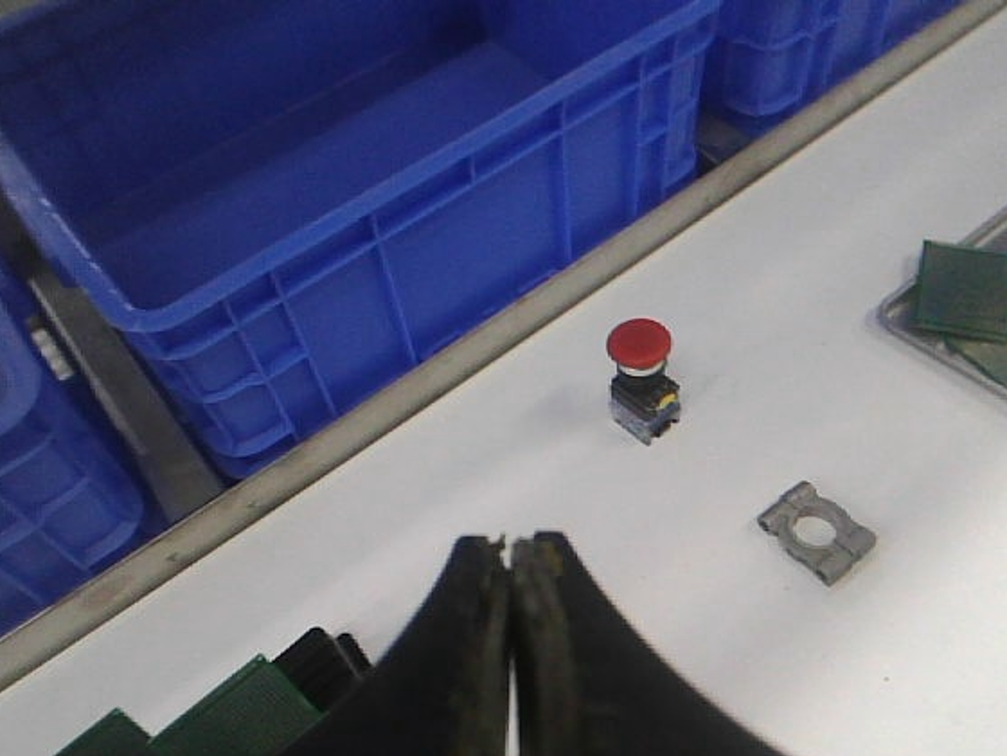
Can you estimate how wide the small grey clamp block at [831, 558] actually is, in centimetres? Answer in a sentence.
From the image, the width of the small grey clamp block at [831, 558] is estimated at 5.2 cm.
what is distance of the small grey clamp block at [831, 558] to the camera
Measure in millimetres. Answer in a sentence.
The small grey clamp block at [831, 558] is at a depth of 477 mm.
